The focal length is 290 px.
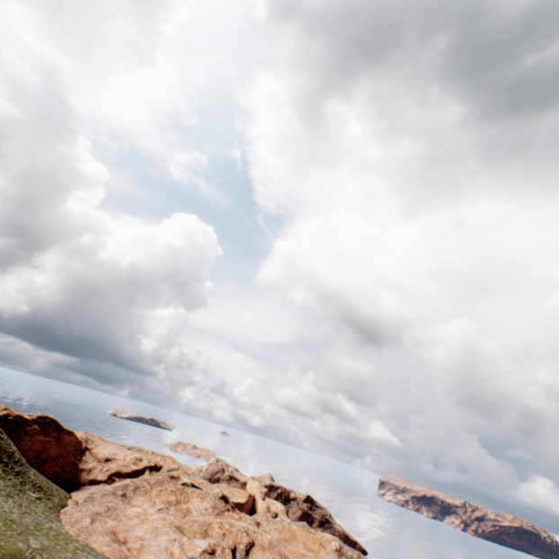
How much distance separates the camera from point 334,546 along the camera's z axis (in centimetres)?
5883

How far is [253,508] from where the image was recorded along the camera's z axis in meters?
75.1

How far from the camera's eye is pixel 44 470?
152 feet

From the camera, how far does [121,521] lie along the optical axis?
1360 inches

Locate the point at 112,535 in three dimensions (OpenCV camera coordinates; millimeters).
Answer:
(-18124, 27781, 31264)

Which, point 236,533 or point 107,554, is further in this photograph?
point 236,533

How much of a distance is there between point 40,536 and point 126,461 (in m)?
48.6

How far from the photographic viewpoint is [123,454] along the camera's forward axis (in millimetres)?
70495

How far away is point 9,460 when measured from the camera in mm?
33868

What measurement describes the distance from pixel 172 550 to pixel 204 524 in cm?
718

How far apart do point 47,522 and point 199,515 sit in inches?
1040

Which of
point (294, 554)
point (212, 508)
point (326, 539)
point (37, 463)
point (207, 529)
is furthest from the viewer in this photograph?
point (326, 539)

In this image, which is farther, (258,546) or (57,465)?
(57,465)

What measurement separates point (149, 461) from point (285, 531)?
38941 millimetres

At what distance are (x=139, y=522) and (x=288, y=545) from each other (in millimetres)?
23188

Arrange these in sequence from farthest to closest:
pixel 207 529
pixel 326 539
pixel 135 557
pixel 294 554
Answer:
1. pixel 326 539
2. pixel 294 554
3. pixel 207 529
4. pixel 135 557

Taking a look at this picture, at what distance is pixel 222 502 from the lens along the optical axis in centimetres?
5430

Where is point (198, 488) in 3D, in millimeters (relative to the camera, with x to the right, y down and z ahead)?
(-17284, 44565, 61124)

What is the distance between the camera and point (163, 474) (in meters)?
60.5

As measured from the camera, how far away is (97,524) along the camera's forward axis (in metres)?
31.4

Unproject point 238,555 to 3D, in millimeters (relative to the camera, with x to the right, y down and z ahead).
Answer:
(-5224, 35165, 36575)

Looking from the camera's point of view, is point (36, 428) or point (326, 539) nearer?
point (36, 428)

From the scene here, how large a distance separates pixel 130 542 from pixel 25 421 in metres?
27.5
